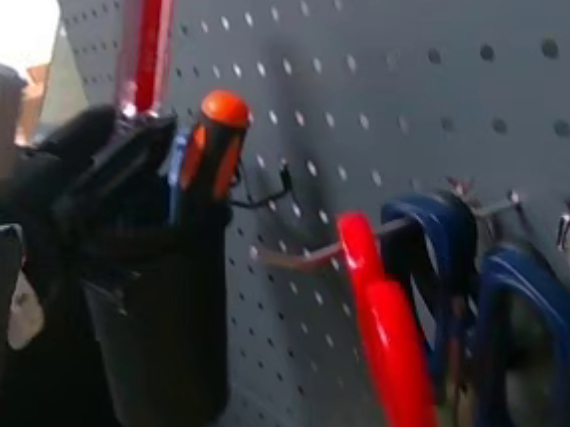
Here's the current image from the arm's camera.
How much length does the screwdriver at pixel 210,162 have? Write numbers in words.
six centimetres
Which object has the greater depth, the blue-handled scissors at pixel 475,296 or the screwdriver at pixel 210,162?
the screwdriver
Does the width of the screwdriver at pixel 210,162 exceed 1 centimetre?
yes
